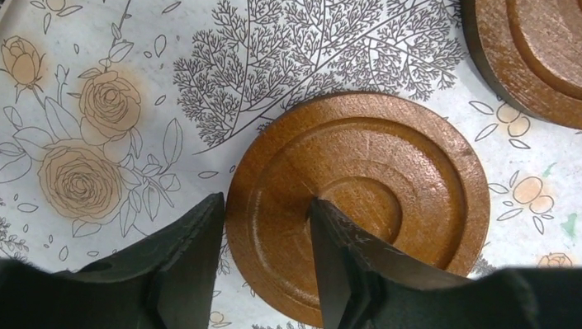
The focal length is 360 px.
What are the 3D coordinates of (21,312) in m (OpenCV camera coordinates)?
(-0.024, 0.013, 0.031)

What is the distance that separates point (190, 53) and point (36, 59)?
0.213ft

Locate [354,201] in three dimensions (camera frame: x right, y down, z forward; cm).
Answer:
(2.6, 1.6, 15.1)

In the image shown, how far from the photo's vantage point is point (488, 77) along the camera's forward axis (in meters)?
0.138

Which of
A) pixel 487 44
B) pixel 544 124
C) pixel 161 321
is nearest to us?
pixel 161 321

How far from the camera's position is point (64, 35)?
13.7 centimetres

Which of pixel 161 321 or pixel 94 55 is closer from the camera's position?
pixel 161 321

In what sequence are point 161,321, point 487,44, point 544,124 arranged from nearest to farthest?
1. point 161,321
2. point 487,44
3. point 544,124

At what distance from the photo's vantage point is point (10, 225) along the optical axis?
0.535ft

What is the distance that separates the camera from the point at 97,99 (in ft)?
0.476

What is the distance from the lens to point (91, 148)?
152 millimetres

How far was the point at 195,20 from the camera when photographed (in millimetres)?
136

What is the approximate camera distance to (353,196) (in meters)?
0.150

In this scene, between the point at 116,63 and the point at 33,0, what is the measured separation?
3.9 cm

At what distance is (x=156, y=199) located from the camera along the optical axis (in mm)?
159

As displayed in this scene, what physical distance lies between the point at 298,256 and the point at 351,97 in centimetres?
7.1

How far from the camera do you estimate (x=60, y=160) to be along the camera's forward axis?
153 millimetres

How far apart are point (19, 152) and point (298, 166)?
12.5 cm

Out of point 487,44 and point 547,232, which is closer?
point 487,44

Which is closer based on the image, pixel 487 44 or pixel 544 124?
pixel 487 44

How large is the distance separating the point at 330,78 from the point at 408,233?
7.3 centimetres

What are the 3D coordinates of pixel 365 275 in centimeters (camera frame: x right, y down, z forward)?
(1.5, 2.2, 7.2)

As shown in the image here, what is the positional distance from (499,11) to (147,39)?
0.131 meters
